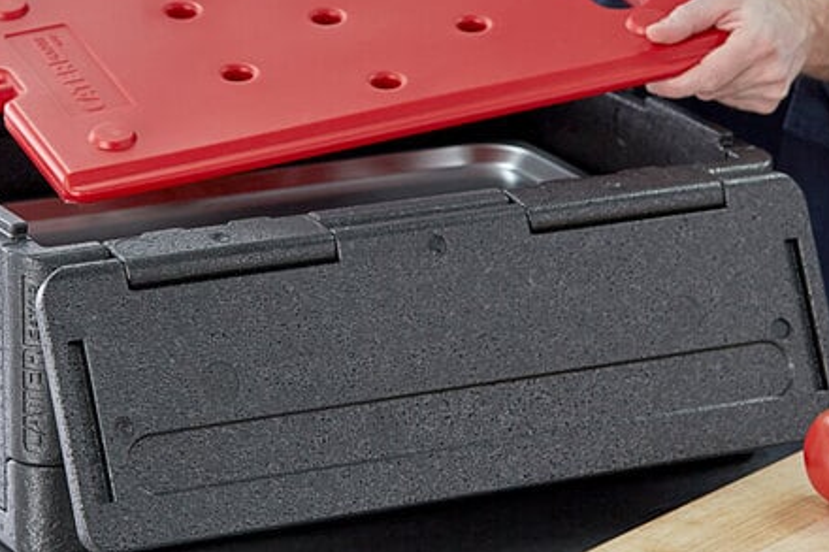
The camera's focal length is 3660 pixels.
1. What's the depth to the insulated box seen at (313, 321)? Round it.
2.3 meters.
